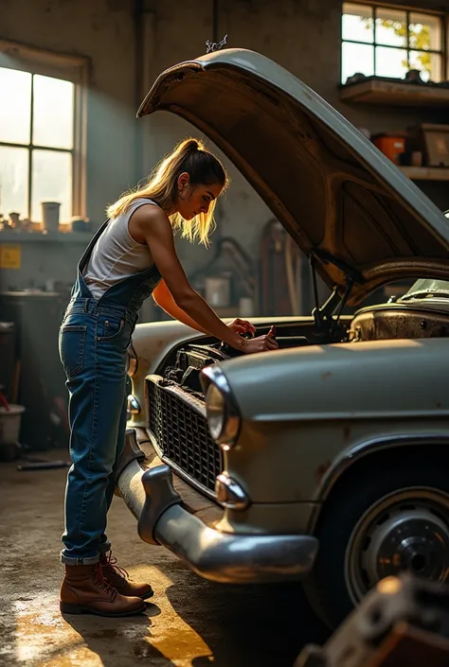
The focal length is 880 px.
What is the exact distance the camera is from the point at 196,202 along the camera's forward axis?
2.98 meters

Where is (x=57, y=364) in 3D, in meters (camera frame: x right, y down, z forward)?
(-1.22, 0.23, 6.44)

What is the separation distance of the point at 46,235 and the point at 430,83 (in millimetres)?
3538

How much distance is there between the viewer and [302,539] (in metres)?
2.28

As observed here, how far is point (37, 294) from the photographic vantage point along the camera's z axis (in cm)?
631

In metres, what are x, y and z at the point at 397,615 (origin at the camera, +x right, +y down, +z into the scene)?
(0.31, 0.50, 1.57)

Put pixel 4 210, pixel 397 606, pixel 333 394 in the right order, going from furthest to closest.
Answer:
1. pixel 4 210
2. pixel 333 394
3. pixel 397 606

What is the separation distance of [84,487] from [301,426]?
0.97 meters

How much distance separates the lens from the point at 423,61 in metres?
8.07

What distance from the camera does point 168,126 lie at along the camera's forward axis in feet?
23.3

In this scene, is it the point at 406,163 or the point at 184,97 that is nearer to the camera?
the point at 184,97

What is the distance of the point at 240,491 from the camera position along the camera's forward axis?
7.63 ft

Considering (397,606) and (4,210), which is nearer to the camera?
(397,606)

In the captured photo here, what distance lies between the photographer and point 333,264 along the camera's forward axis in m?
3.70

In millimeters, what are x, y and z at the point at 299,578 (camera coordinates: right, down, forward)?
(196, 638, 2297)

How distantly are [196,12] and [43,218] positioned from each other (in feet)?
7.01

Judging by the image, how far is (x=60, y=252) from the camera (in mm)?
6742

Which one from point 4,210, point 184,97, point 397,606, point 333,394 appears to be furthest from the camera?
point 4,210

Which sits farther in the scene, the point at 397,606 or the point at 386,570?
the point at 386,570

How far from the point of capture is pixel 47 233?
6.58 meters

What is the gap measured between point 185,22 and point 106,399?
500 cm

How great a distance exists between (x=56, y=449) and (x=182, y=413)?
11.5 ft

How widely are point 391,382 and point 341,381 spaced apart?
5.4 inches
